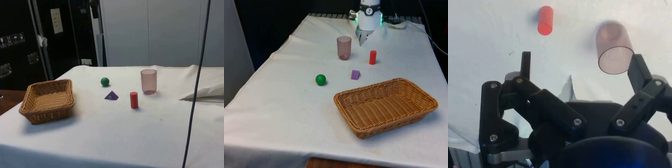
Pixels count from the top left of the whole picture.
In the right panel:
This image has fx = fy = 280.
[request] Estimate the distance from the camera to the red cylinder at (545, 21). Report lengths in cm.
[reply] 52.7 centimeters.
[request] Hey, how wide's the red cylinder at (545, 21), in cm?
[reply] 2.7 centimeters.
